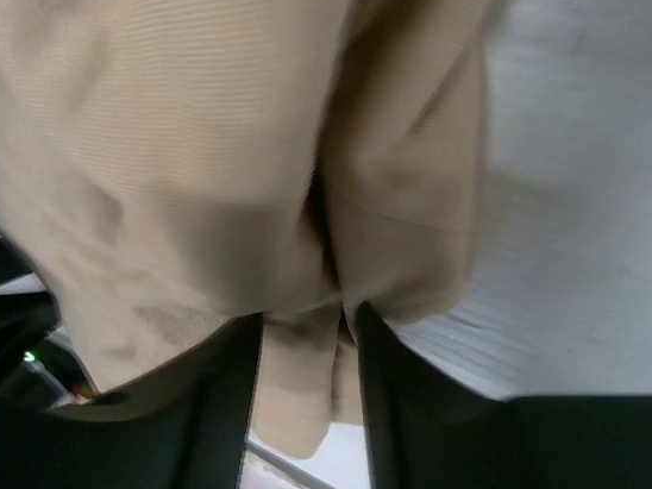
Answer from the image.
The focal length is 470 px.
What's the distance from my viewpoint to the point at 613,106, in cm? Number only. 8.3
Pick the farther one: the point at 177,83 or the point at 13,365. point at 13,365
From the camera, how far is the point at 558,129, in cm? Number only. 9.0
Give me the range from the camera to the point at 63,96. (in cm) Number only. 11.1
What is the depth value of the point at 215,407, in cm? Number only. 7.4
Range to the point at 408,312, in cm? Number only. 13.2
